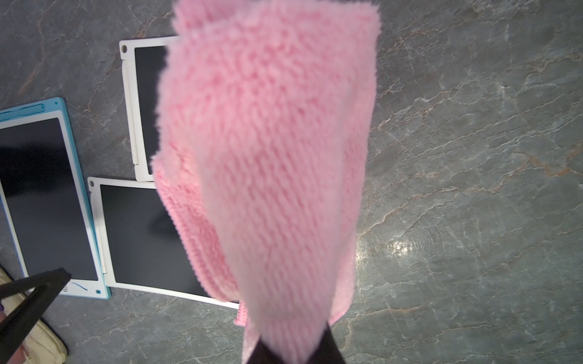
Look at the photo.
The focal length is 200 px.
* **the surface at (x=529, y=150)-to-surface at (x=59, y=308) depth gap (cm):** 16.8
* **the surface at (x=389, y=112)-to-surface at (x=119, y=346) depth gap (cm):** 13.1
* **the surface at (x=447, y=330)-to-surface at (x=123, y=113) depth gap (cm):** 4.5
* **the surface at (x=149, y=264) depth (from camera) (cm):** 28.6
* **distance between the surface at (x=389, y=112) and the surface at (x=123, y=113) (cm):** 31.5
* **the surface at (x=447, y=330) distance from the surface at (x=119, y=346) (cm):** 46.4
